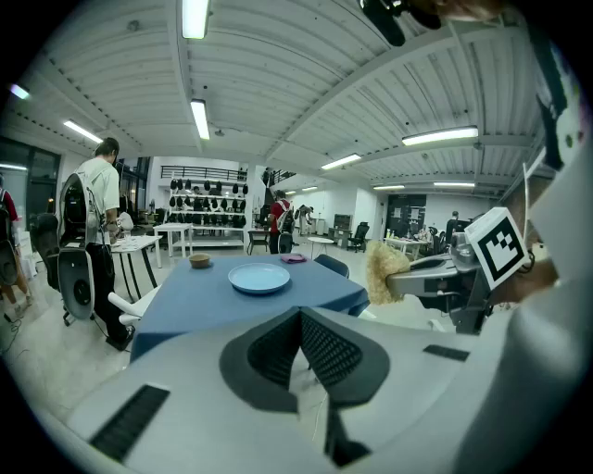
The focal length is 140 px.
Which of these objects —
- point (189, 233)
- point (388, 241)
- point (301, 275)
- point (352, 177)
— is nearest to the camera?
point (301, 275)

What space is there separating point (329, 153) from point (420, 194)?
4.226 m

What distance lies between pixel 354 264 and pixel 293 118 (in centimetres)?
346.9

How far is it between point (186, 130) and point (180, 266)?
3.485 meters

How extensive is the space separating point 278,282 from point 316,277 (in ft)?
0.652

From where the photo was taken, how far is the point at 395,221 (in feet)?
17.187

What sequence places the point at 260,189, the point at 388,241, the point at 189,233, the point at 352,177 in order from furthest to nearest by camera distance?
the point at 260,189, the point at 352,177, the point at 388,241, the point at 189,233

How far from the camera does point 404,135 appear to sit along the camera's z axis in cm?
190.2

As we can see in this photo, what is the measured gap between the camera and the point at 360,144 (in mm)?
2651

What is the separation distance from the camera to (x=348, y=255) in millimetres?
4182

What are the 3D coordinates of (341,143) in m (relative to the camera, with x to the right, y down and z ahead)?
(1.029, -2.135, 2.774)

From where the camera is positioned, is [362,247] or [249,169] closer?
[249,169]

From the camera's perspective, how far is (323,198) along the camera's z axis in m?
5.708

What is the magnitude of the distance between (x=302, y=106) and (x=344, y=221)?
404.5 cm

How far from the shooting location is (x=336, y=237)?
5.153 m

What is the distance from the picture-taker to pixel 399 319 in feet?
4.709

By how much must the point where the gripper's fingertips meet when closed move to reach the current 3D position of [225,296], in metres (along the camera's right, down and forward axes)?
(-0.248, 0.150, 0.314)

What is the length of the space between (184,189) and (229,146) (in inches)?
63.61

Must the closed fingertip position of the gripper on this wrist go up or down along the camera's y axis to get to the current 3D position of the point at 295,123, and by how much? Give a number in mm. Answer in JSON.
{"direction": "up", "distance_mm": 2163}

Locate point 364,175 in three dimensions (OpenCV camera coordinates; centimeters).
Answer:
(245.5, -222.3, 451.2)

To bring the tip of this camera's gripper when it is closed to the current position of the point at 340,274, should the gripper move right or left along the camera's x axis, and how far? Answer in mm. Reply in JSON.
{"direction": "right", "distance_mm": 239}

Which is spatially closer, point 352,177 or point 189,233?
point 189,233

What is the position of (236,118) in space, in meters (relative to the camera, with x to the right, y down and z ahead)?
(-1.096, -2.191, 1.990)

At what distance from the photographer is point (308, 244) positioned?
4.596 metres

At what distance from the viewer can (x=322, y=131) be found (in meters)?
2.394

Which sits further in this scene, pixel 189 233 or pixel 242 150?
pixel 242 150

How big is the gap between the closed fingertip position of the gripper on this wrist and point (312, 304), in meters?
0.375
